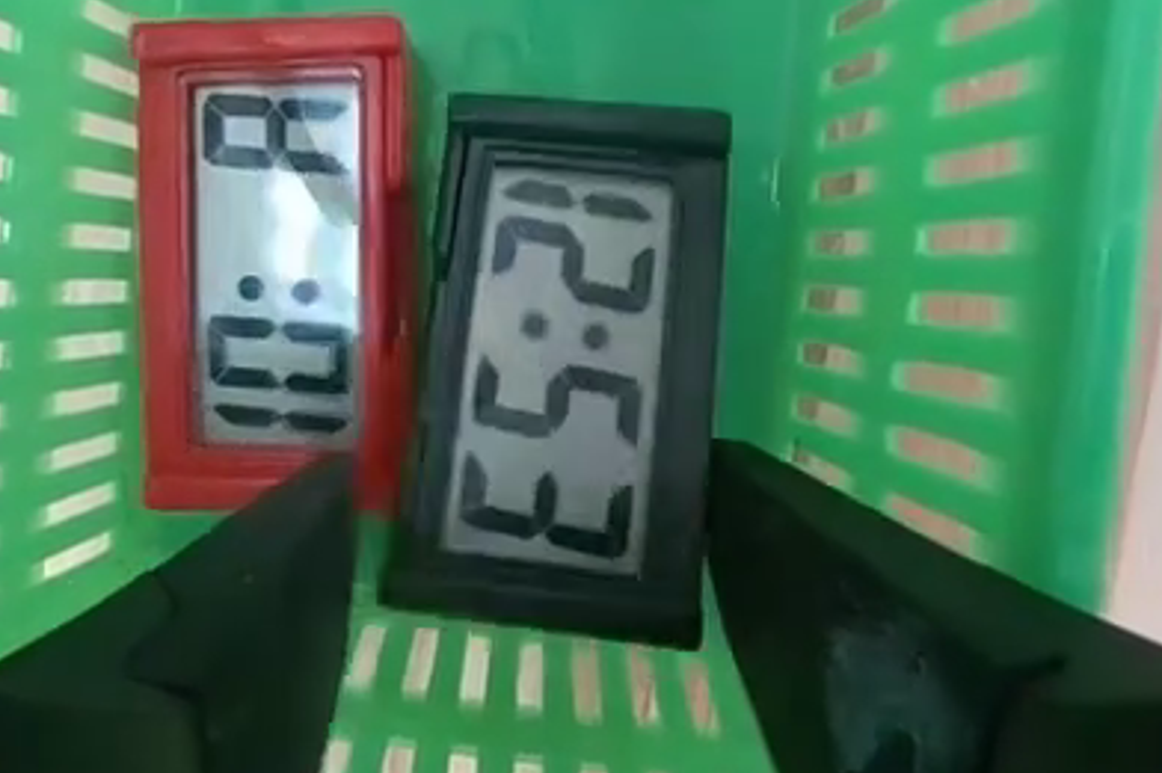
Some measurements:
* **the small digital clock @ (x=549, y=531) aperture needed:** 0.03 meters
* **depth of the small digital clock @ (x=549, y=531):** 0.10 meters
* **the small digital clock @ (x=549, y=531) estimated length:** 0.06 meters
